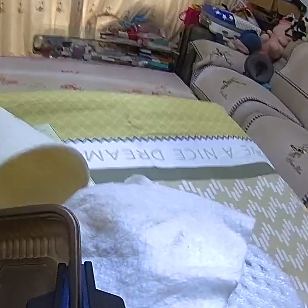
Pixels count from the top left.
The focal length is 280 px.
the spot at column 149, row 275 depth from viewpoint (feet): 0.4
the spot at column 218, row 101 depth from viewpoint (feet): 5.8
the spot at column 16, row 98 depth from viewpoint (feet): 1.0
